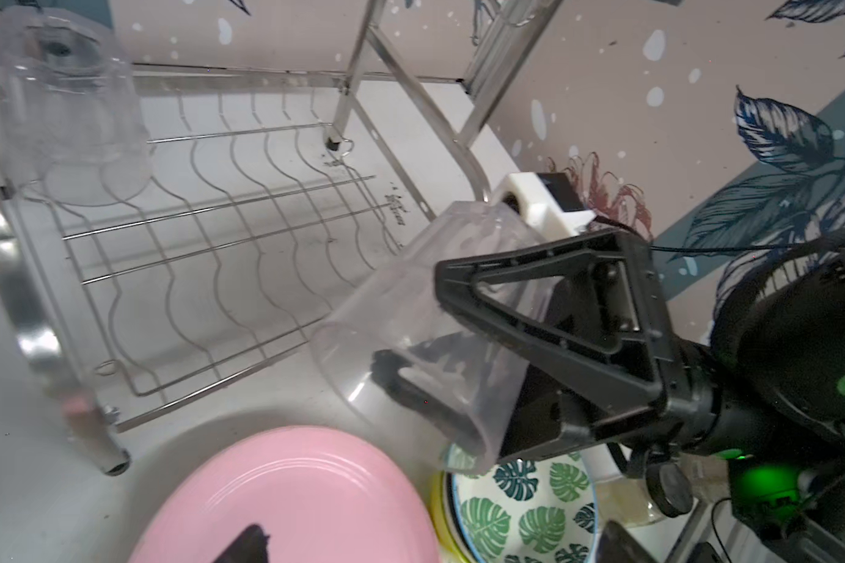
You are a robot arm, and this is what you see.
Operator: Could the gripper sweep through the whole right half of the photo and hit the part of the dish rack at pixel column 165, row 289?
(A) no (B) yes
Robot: (A)
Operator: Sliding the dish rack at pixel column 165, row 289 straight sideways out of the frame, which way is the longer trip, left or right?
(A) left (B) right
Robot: (B)
